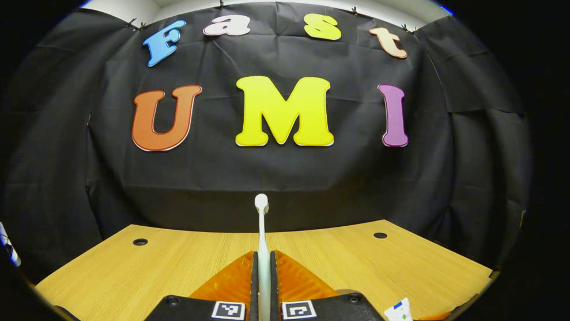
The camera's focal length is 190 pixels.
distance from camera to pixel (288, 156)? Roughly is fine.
Roughly 59 centimeters.
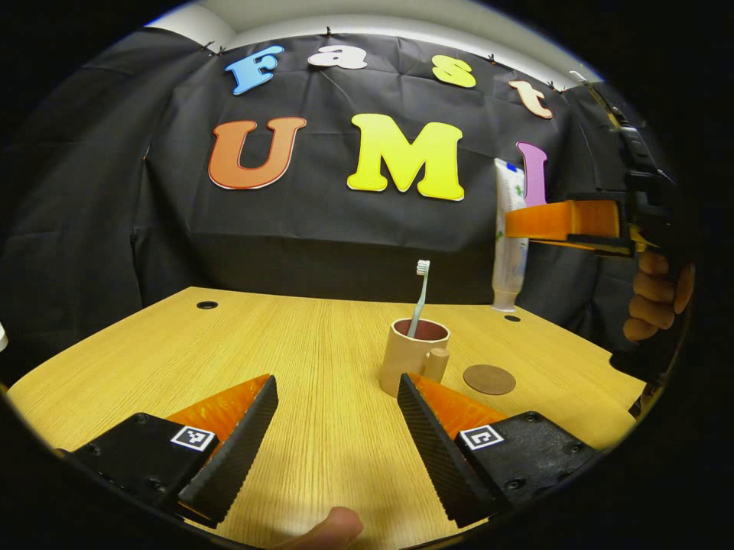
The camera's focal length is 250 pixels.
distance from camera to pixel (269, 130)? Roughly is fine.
Roughly 55 centimeters.
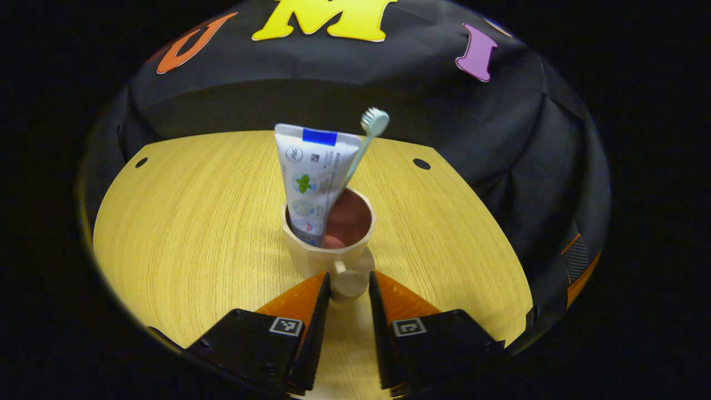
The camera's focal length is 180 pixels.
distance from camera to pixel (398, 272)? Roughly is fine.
Roughly 27 centimeters.
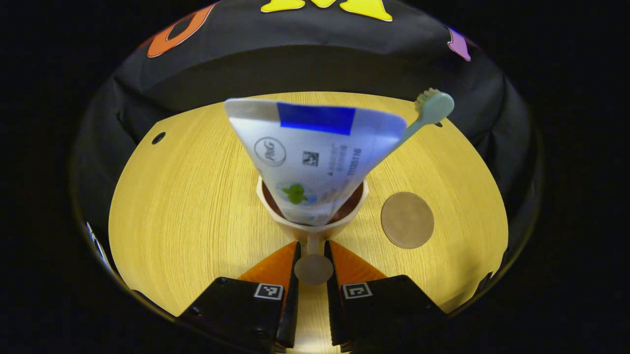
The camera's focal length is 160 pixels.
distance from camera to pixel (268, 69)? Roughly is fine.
Roughly 29 centimeters.
